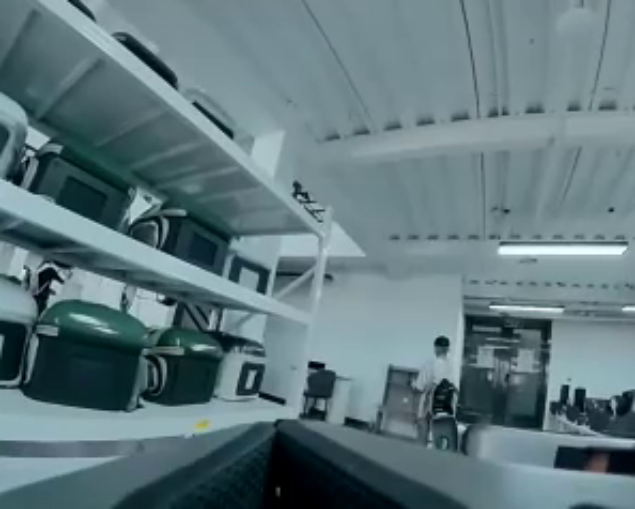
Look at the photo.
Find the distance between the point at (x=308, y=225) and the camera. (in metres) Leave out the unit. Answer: 1.464
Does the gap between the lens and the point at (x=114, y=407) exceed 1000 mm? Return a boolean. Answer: false
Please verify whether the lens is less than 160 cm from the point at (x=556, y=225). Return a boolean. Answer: false
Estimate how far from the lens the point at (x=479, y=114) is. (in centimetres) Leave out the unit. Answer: 196.1
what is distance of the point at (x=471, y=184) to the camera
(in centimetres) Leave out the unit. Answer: 272.6
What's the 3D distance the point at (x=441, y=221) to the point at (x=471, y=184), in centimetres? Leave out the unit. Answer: 78.2
